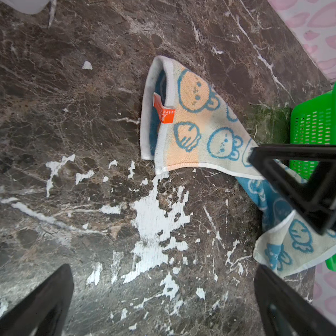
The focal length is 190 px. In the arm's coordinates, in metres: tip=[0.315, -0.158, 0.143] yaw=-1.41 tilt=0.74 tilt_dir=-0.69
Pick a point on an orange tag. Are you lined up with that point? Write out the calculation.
Orange tag: at (163, 112)
Spot straight below the gripper: (89, 218)
Gap right in the image ≈ 0.068 m
Gap up in the image ≈ 0.107 m
Image right, in the arm's axes = (cos(yaw), sin(yaw)) = (cos(-1.41), sin(-1.41)) = (0.160, -0.987)
Image up, in the arm's axes = (-sin(yaw), cos(yaw)) = (0.987, 0.160)
Move = gap right × image right + gap up × image up = 0.068 × (0.160, -0.987) + 0.107 × (0.987, 0.160) = (0.116, -0.050) m
Target = tip + move = (0.315, -0.158) + (0.116, -0.050) = (0.431, -0.208) m
Distance to move = √(0.116² + (-0.050)²) = 0.126 m
Lined up (within 0.02 m)? 0.126 ≥ 0.02, so no
